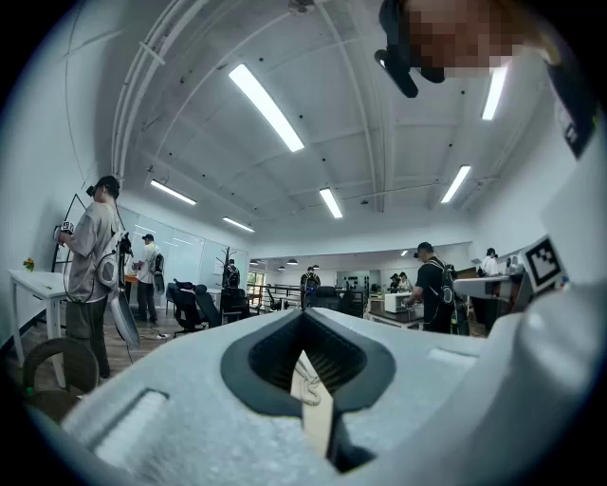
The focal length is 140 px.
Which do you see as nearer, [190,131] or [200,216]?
[190,131]

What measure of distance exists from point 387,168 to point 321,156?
1.38 m

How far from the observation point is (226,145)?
2.48 m

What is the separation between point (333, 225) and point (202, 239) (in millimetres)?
4506

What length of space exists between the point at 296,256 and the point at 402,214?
3.85 meters

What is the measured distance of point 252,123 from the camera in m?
2.07

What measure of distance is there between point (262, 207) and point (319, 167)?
8.880ft

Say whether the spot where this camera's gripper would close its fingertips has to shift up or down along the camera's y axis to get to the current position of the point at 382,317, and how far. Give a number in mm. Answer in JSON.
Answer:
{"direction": "down", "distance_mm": 1001}

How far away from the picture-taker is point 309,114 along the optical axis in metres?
1.88

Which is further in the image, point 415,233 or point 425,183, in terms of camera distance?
point 415,233

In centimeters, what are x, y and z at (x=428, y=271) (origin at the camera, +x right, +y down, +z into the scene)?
(135.1, 34.0, 124.7)

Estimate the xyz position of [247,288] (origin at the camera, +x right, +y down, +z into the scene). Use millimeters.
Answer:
(-2413, 2035, 5741)

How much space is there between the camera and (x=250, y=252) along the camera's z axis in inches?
238.07

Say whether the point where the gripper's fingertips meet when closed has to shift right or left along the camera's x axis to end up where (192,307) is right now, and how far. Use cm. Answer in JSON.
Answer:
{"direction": "left", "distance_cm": 173.9}

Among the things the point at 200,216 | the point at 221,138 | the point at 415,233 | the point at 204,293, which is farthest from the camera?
the point at 200,216

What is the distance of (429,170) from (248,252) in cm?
673.0

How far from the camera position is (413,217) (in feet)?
12.18

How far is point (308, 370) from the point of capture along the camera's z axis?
1.657 ft

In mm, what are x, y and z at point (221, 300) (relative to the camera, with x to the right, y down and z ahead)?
(-1448, 1058, 2226)

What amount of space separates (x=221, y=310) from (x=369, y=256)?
5279mm

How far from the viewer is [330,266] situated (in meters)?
5.89

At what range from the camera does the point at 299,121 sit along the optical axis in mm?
2010

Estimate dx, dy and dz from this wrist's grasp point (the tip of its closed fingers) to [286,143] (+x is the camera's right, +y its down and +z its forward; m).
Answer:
(-0.216, -1.275, 1.489)

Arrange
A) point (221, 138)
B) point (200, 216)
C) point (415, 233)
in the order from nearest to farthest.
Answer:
point (221, 138) < point (415, 233) < point (200, 216)

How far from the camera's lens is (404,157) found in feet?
7.62

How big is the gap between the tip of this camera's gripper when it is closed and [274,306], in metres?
4.73
